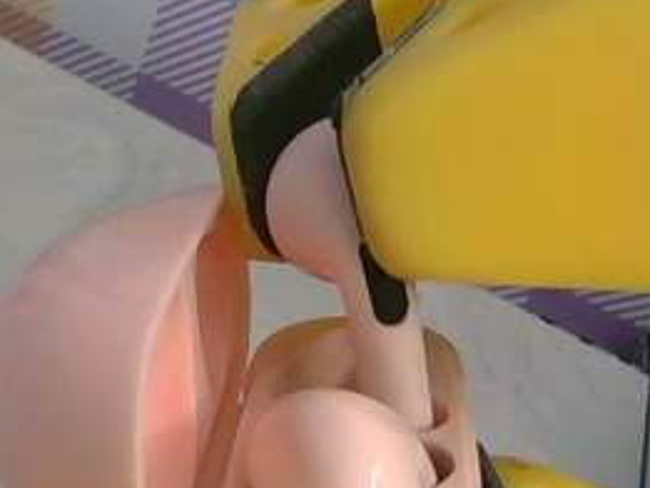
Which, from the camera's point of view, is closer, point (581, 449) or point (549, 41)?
point (549, 41)

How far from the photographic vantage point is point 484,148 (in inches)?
2.87

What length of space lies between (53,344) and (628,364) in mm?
715

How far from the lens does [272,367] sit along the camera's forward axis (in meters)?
0.085

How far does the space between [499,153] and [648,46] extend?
0.53 inches

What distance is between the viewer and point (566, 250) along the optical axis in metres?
0.075

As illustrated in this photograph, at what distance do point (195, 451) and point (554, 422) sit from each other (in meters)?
0.543

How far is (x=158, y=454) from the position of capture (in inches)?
2.49

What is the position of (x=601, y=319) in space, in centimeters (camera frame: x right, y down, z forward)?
(20.7, 5.6, 73.5)

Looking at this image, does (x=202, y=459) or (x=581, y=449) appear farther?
(x=581, y=449)

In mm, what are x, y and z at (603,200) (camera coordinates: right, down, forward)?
(21, -3, 74)

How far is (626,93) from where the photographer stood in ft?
0.233

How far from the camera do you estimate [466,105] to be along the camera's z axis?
72 millimetres

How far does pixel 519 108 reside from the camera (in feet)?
0.236

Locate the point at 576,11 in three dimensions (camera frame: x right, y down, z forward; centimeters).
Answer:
(1.8, -1.7, 7.0)

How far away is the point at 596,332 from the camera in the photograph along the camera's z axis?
29.13 inches

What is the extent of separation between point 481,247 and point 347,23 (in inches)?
1.12

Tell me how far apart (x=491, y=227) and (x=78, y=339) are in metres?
0.032

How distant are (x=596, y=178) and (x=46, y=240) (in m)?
0.517

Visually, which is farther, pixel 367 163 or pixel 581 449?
pixel 581 449

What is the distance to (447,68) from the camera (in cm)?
7.2
